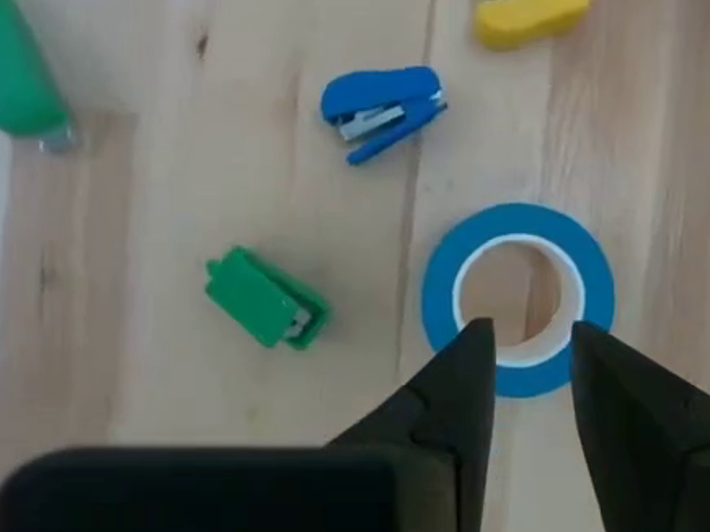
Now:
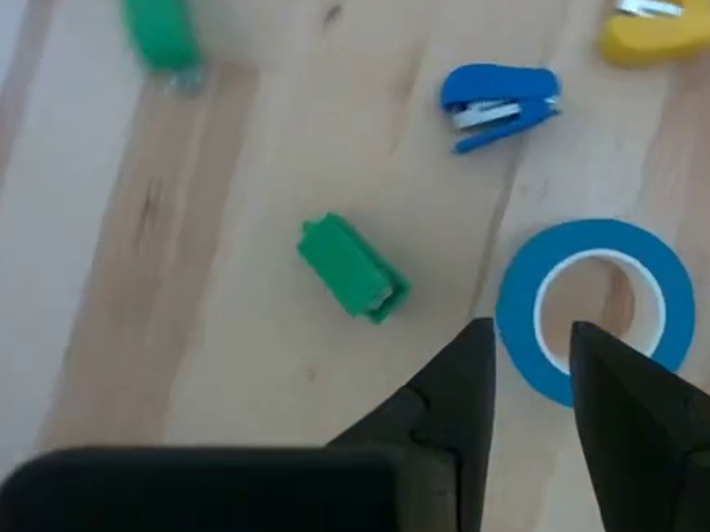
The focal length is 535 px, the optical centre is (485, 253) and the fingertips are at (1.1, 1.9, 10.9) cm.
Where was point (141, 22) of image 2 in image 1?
out of view
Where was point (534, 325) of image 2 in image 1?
[456, 322]
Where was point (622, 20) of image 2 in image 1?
[491, 5]
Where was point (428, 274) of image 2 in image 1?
[347, 292]
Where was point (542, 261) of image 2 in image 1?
[456, 258]
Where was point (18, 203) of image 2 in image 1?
out of view
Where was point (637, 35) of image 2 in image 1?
[508, 17]
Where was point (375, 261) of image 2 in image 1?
[287, 289]
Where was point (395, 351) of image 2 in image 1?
[330, 375]
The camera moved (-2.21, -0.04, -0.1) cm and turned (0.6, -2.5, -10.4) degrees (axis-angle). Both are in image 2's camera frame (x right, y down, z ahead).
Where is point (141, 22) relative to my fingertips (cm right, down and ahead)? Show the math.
In image 1: out of view, so can't triangulate
Depth by eye: about 16.9 cm
Right of the camera: about -11.0 cm
Down from the camera: about -7.4 cm
Offset = (right, down, depth) - fingertips = (-11.0, -7.4, 16.9) - (1.1, 1.9, 10.9) = (-12.1, -9.3, 6.0) cm
Between the fingers? no
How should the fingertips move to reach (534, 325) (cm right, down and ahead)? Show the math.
In image 1: (456, 322)
Lens distortion: small
Without the rotation = (456, 322) rotated by (-0.6, 2.5, 10.4) degrees = (467, 323)
Parallax in x = 467 - 534 = -67 px
Pixels from centre = 467 - 485 = -18 px
Depth = (focal length * move right - pixels from centre * move ahead) / parallax = (535 * (-2.21) - (-18) * (-0.1)) / (-67) = (-1182.35 - 1.8) / (-67) = -1184.15 / (-67) = 17.7 cm
Right of the camera = (x - centre x) * depth / focal length = (534 - 485) * 17.7 / 535 = 1.6 cm
Down from the camera = (y - centre y) * depth / focal length = (325 - 253) * 17.7 / 535 = 2.4 cm
Offset = (right, down, depth) - fingertips = (1.6, 2.4, 17.7) - (1.1, 1.9, 10.9) = (0.5, 0.5, 6.8) cm
Between the fingers? no
